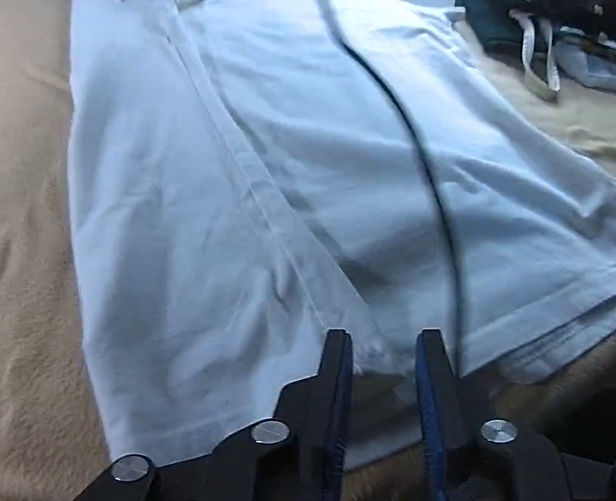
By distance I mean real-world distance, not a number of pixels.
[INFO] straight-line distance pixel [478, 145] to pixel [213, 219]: 6.5in
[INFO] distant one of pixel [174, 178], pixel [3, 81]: Pixel [3, 81]
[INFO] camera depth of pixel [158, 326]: 6.2in
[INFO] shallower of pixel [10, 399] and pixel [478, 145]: Pixel [10, 399]
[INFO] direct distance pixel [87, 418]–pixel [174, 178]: 4.4in
